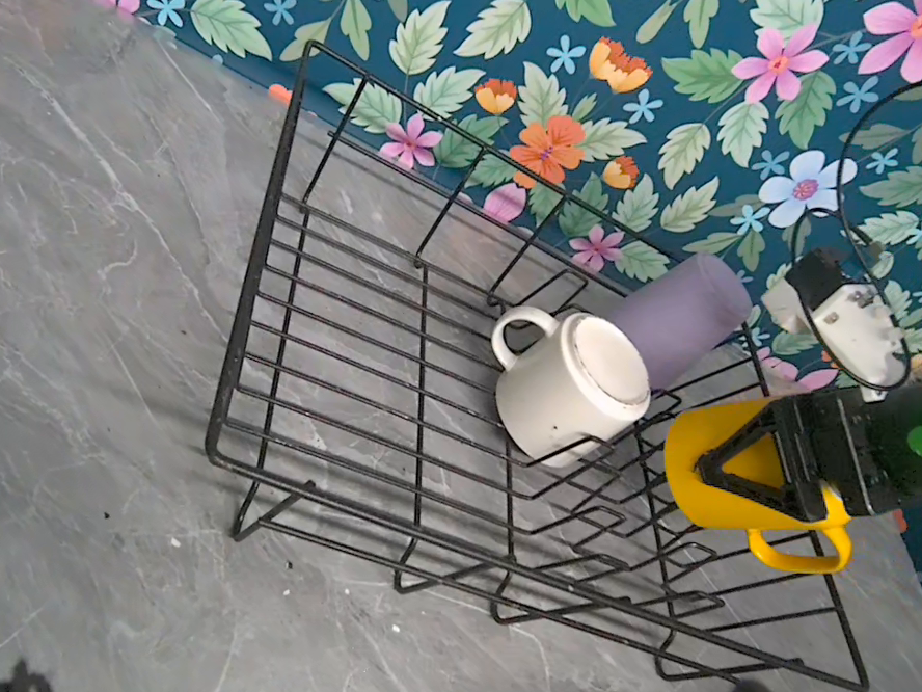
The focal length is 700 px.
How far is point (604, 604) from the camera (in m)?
0.471
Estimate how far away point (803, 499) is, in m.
0.388
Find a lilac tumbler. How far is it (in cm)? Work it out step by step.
Pixel: (682, 315)
Edge pixels: (660, 279), (708, 351)
Apparent size = √((708 − 660)² + (351 − 279)²) = 87 px
Actual size ≈ 6.5 cm
Distance from the camera = focal length × actual size / apparent size = 700 × 6.5 / 87 = 52.3 cm
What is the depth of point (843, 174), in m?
0.701
